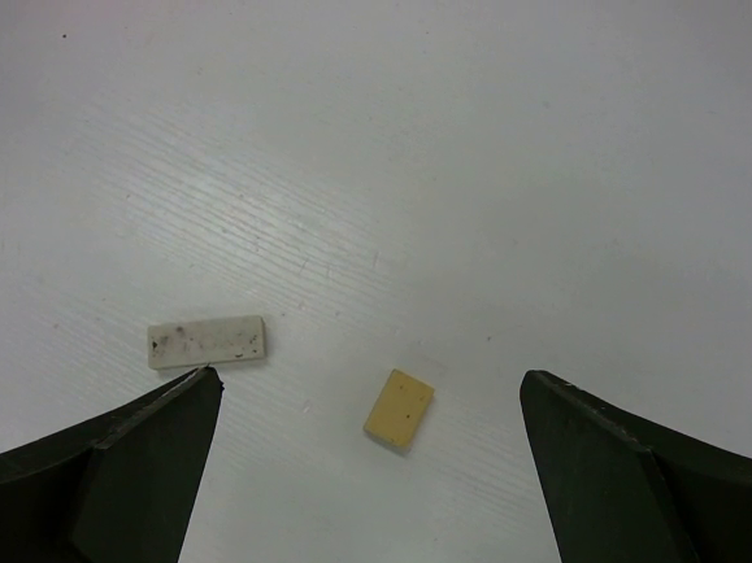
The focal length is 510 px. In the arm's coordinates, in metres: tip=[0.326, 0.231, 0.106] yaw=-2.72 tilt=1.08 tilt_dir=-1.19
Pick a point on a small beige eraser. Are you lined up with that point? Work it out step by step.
Small beige eraser: at (392, 422)
Where the gripper would land if lowered vertically: (354, 399)
Gap right in the image ≈ 0.017 m
Gap up in the image ≈ -0.011 m
Image right, in the arm's axes = (cos(yaw), sin(yaw)) = (cos(-2.72), sin(-2.72)) = (-0.912, -0.409)
Image up, in the arm's axes = (-sin(yaw), cos(yaw)) = (0.409, -0.912)
Move = gap right × image right + gap up × image up = 0.017 × (-0.912, -0.409) + (-0.011) × (0.409, -0.912) = (-0.020, 0.003) m
Target = tip + move = (0.326, 0.231) + (-0.020, 0.003) = (0.306, 0.234) m
Distance to move = √((-0.020)² + 0.003²) = 0.02022 m
Lined up (within 0.02 m)? 0.02022 ≥ 0.02, so no
